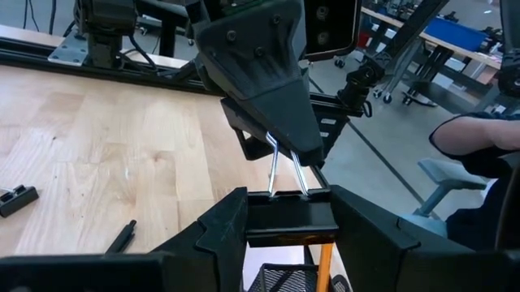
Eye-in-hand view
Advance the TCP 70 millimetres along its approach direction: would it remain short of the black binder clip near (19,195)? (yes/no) Yes.
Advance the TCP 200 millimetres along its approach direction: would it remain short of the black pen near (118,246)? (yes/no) No.
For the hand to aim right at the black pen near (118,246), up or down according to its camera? Down.
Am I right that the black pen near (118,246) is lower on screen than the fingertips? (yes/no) Yes.
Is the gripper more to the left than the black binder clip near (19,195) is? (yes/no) No.
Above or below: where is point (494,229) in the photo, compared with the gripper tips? Below.
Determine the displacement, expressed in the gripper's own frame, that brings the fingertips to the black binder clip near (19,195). 250 millimetres left; 76 millimetres down; 128 millimetres forward.
